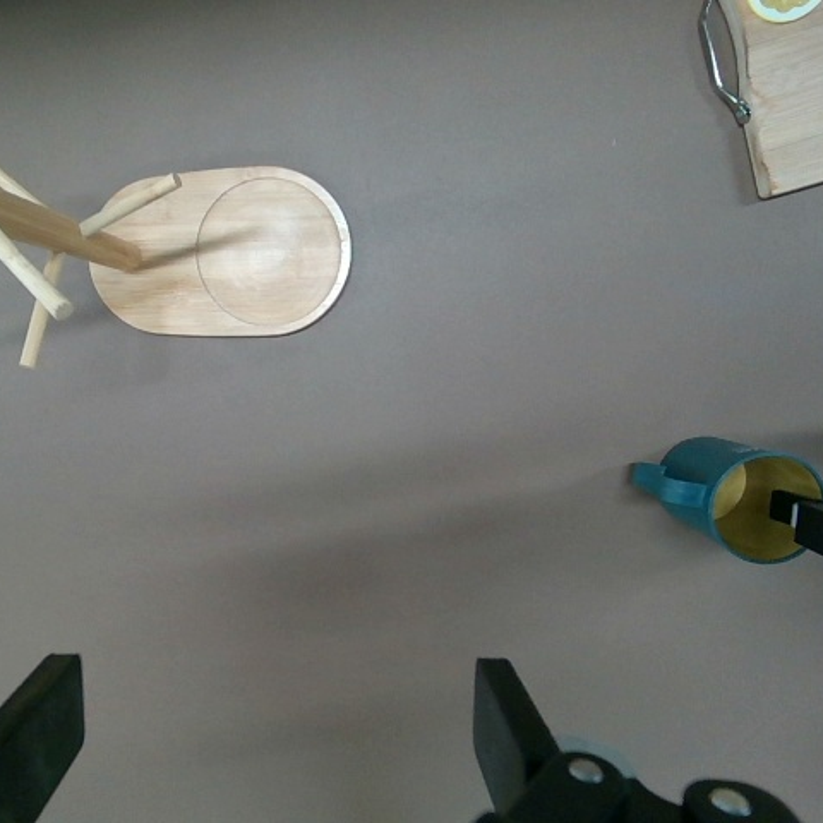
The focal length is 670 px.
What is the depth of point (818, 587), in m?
0.555
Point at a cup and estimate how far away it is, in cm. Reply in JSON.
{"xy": [715, 480], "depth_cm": 46.0}
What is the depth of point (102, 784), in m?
0.614
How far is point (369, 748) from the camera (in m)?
0.594
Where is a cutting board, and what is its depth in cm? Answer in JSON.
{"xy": [803, 67], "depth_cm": 49.1}
